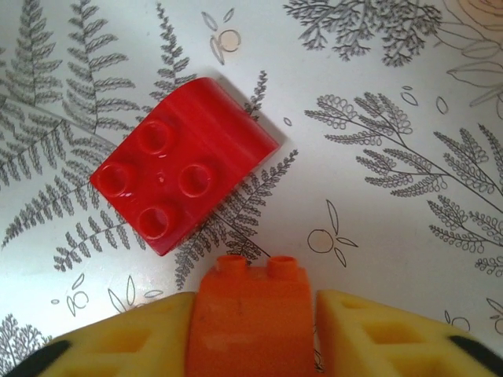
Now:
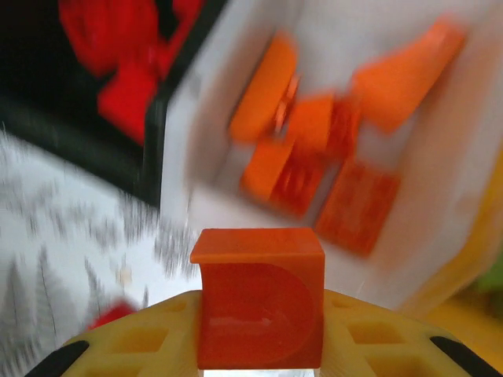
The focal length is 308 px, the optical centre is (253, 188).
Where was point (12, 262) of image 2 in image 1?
out of view
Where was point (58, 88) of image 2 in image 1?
out of view
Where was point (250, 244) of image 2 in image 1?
moved
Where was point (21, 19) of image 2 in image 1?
out of view
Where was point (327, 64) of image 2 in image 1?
out of view
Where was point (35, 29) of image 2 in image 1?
out of view
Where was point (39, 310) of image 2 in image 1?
[73, 79]
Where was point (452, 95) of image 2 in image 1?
out of view
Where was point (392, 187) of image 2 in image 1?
out of view
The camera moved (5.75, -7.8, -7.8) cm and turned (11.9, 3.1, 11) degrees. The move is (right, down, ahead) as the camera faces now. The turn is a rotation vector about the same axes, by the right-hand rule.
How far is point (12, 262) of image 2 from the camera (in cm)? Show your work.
Same point in image 1: out of view, so can't triangulate
Depth ≈ 19.2 cm
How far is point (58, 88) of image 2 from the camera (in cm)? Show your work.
Same point in image 1: out of view, so can't triangulate
Depth ≈ 20.3 cm
